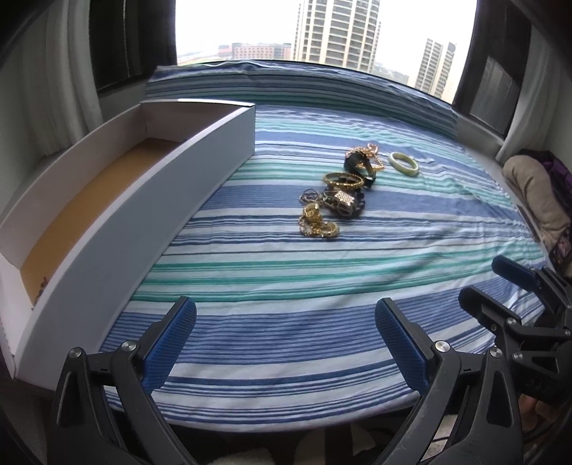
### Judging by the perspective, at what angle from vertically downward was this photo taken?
40 deg

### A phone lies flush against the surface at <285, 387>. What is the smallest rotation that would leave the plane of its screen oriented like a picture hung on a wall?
90 deg

